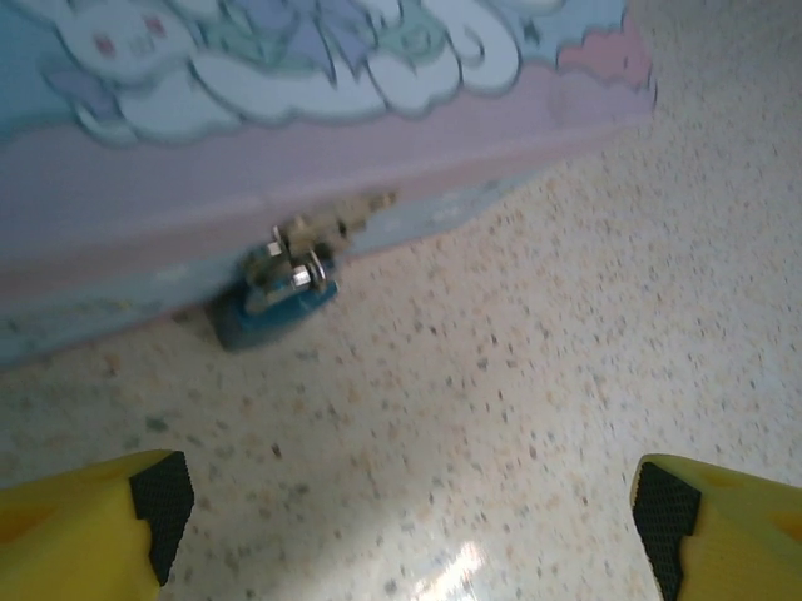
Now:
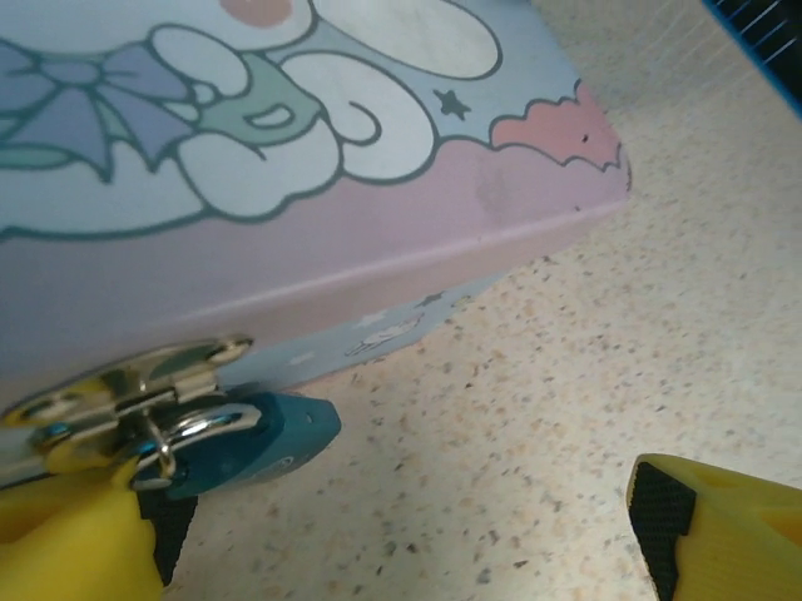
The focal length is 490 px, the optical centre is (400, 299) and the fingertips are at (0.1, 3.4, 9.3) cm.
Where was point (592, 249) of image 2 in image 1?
[614, 150]
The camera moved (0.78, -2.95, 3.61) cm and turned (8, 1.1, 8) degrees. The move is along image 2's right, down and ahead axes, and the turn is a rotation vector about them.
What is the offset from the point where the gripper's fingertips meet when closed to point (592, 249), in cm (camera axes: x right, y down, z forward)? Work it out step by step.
Same point in image 1: (614, 150)
Lens distortion: small
Corrected for the turn = (614, 150) rotated by (-8, -1.1, -8) degrees = (578, 197)
Disparity in y = 197 − 249 = -52 px
Pixels from centre = 197 − 299 = -102 px
Depth = (focal length × move down − pixels from centre × move ahead) ÷ disparity = (490 × (-2.95) − (-102) × 3.61) ÷ (-52) = (-1445.5 − (-368.22)) ÷ (-52) = -1077.28 ÷ (-52) = 20.7 cm
Right of the camera = (x − centre x) × depth ÷ focal length = (592 − 400) × 20.7 ÷ 490 = 8.1 cm
Down from the camera = (y − centre y) × depth ÷ focal length = (249 − 299) × 20.7 ÷ 490 = -2.1 cm
Offset = (right, down, depth) − fingertips = (8.1, -2.1, 20.7) − (0.1, 3.4, 9.3) = (8.0, -5.5, 11.4) cm
Between the fingers? no
